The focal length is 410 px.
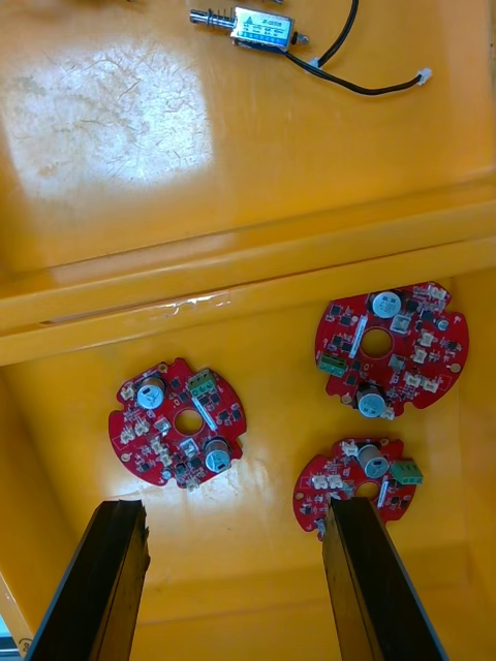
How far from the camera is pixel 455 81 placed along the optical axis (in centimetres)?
21.6

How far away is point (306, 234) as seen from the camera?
0.187 m

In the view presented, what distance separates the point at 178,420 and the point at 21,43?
0.240 metres

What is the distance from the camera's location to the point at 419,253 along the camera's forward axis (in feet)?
0.596

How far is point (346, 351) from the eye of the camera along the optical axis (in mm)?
259

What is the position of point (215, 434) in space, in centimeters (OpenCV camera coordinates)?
(-1.6, 7.9, 28.0)

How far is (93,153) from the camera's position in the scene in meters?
0.234

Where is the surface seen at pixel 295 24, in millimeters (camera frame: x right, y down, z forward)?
(30, -156, 211)

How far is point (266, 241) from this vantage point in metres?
0.195

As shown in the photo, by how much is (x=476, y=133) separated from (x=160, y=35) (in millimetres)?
181

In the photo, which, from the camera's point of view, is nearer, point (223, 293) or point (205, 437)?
point (223, 293)

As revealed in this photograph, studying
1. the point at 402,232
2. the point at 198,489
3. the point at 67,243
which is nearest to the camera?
the point at 402,232

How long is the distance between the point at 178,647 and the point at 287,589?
0.096 metres

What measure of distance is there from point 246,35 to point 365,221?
112 millimetres

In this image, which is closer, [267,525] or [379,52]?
[379,52]

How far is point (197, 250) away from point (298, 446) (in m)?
0.161

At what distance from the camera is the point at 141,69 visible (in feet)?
0.722

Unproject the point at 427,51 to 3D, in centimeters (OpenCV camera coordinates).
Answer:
(10.0, -14.3, 21.3)

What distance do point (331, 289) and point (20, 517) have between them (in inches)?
10.00

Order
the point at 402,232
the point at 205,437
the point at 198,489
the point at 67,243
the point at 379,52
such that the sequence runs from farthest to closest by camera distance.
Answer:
the point at 198,489
the point at 205,437
the point at 67,243
the point at 379,52
the point at 402,232

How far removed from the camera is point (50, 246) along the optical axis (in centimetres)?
25.2

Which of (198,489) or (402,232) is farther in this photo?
(198,489)

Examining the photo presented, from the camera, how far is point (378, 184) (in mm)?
234
